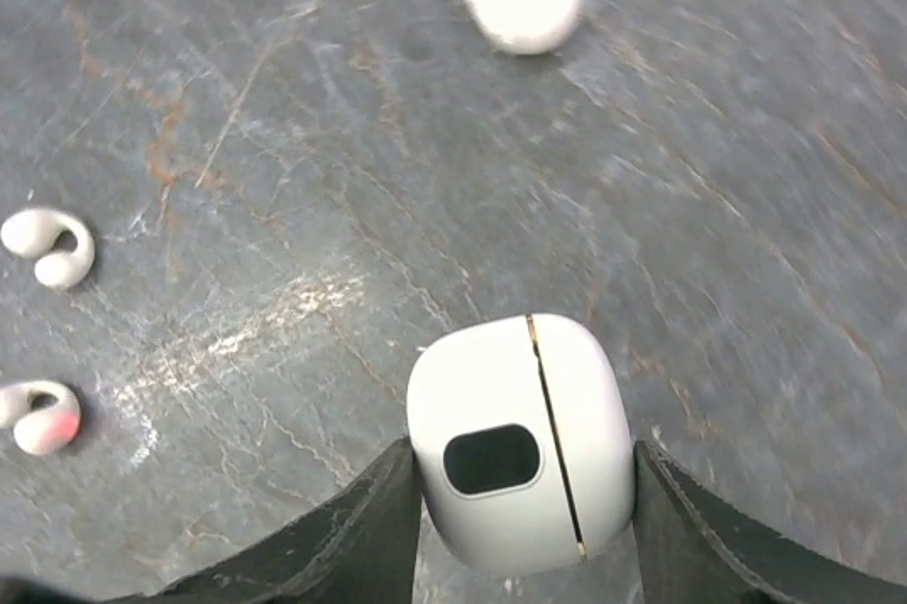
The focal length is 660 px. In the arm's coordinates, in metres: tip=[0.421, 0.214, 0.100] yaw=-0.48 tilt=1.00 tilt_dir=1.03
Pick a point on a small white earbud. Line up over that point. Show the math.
Small white earbud: at (31, 230)
Going straight down, the gripper lands at: (529, 459)
Gap right in the image ≈ -0.160 m
Gap up in the image ≈ 0.077 m
Image right, in the arm's axes = (cos(yaw), sin(yaw)) = (cos(-0.48), sin(-0.48)) = (0.887, -0.462)
Image up, in the arm's axes = (-sin(yaw), cos(yaw)) = (0.462, 0.887)
Move = gap right × image right + gap up × image up = -0.160 × (0.887, -0.462) + 0.077 × (0.462, 0.887) = (-0.106, 0.142) m
New position = tip + move = (0.421, 0.214) + (-0.106, 0.142) = (0.315, 0.356) m
Length of the move = √((-0.106)² + 0.142²) = 0.177 m
Lined up before moving (within 0.02 m)? 0.177 ≥ 0.02, so no
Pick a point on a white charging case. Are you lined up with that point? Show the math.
White charging case: at (520, 440)
Going straight down, the gripper lands at: (529, 459)
Gap right in the image ≈ -0.003 m
Gap up in the image ≈ 0.004 m
Image right, in the arm's axes = (cos(yaw), sin(yaw)) = (cos(-0.48), sin(-0.48)) = (0.887, -0.462)
Image up, in the arm's axes = (-sin(yaw), cos(yaw)) = (0.462, 0.887)
Move = gap right × image right + gap up × image up = -0.003 × (0.887, -0.462) + 0.004 × (0.462, 0.887) = (-0.001, 0.005) m
New position = tip + move = (0.421, 0.214) + (-0.001, 0.005) = (0.420, 0.219) m
Length of the move = √((-0.001)² + 0.005²) = 0.005 m
Lined up (within 0.02 m)? 0.005 < 0.02, so yes
